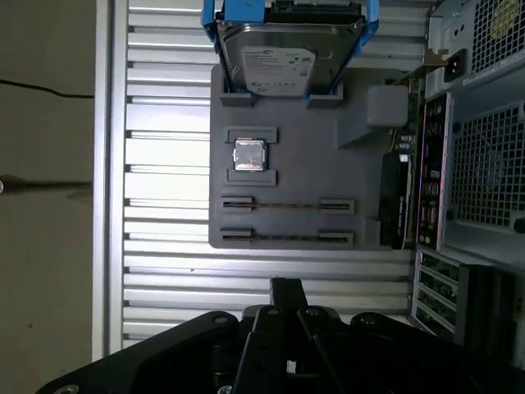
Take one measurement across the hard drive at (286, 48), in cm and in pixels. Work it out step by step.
Physical size ≈ 10.9 cm
Endpoints: (216, 48), (359, 50)
Size in pixels = √((359 − 216)² + (50 − 48)²) = 143 px
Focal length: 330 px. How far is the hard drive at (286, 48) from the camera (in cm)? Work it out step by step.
Depth = focal length × physical size ÷ size in pixels = 330 × 10.9 ÷ 143 = 25.2 cm
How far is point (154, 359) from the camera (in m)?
0.086
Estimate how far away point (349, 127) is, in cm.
31.4
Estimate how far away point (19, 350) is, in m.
1.202
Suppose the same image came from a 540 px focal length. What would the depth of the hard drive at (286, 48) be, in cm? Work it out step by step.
Depth = focal length × physical size ÷ size in pixels = 540 × 10.9 ÷ 143 = 41.2 cm
